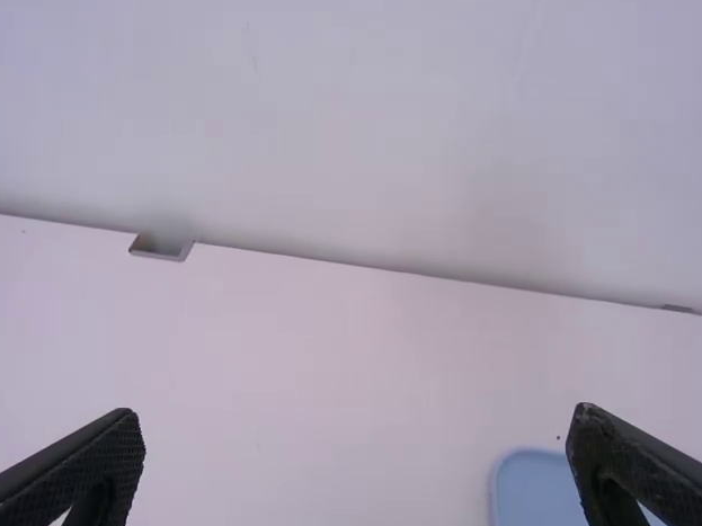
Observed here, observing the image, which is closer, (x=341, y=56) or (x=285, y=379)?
(x=341, y=56)

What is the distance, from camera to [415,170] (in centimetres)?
41.3

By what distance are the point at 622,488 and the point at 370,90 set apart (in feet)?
1.119

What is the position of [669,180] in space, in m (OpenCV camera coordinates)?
(0.279, -0.072, 0.384)

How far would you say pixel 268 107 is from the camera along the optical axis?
1.272 ft

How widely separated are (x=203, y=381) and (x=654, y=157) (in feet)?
1.410

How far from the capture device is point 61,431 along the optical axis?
1.130ft

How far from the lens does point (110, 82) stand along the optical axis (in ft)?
1.281

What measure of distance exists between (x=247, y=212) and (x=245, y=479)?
267mm

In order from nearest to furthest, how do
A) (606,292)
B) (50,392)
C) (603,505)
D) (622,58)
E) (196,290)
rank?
1. (603,505)
2. (622,58)
3. (50,392)
4. (196,290)
5. (606,292)

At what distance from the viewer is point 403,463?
0.346 metres

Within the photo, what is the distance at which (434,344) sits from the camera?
1.392 feet

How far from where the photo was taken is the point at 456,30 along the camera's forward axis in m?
0.322

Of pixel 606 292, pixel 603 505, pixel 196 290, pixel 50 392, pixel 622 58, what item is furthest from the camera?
pixel 606 292

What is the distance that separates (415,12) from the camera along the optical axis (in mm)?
317

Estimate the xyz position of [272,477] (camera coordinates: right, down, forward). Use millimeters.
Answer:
(-60, 163, 332)

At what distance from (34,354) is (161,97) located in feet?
0.839

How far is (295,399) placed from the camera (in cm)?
37.6

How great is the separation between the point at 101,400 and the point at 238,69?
29.8 cm

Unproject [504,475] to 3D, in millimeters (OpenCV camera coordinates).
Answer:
(120, 167, 341)

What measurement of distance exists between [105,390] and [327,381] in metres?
0.189

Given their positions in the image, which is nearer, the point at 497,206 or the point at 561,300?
the point at 497,206

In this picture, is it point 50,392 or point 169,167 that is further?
point 169,167
